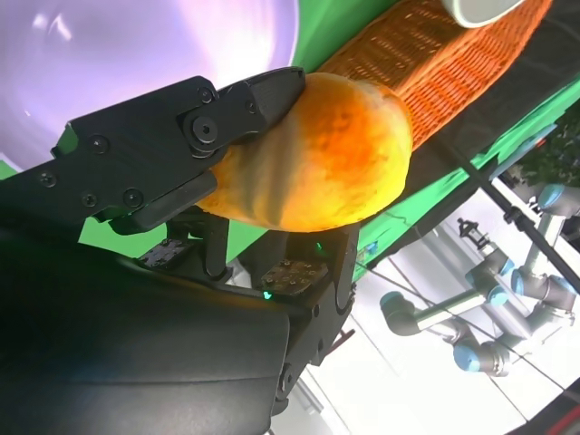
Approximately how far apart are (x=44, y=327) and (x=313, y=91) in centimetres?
8.1

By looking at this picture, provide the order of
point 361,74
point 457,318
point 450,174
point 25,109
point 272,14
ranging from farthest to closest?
point 457,318, point 450,174, point 361,74, point 272,14, point 25,109

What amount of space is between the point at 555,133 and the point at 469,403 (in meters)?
3.393

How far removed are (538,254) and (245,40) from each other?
68.60 inches

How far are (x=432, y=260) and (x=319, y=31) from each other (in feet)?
5.602

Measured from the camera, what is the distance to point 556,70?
90.1 centimetres

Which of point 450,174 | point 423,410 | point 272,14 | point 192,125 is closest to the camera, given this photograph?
point 192,125

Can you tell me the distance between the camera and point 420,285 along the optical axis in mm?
2005

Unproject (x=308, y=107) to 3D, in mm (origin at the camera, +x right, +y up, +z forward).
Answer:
(4, 29, 95)

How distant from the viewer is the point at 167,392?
6.0cm

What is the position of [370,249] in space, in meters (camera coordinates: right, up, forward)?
(0.221, -0.096, 1.018)

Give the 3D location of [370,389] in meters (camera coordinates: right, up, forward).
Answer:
(0.432, -0.972, 1.970)

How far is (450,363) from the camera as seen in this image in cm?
191.9

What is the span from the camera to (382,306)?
158.3cm

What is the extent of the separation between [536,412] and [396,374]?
68.2 centimetres

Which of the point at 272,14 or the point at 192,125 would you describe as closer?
the point at 192,125

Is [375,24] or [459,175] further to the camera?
[459,175]

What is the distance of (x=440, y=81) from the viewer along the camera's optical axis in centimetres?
44.6

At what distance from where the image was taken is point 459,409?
1.872 metres

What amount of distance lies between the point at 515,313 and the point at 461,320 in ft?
0.759

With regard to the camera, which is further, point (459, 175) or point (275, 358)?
point (459, 175)

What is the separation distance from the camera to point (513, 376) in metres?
1.807

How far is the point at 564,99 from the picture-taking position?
1.019 meters
